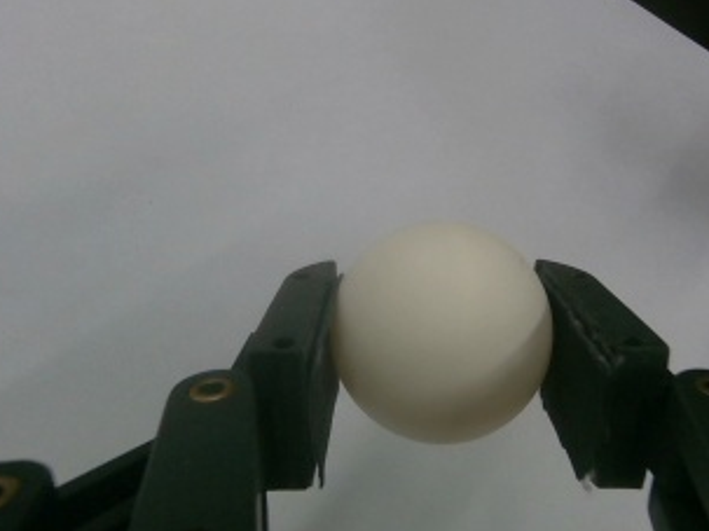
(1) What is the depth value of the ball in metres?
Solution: 0.068
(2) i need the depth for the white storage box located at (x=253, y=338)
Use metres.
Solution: No white storage box visible.
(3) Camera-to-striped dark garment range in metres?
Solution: Can't see any striped dark garment.
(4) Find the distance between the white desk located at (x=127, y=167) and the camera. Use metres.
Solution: 0.205
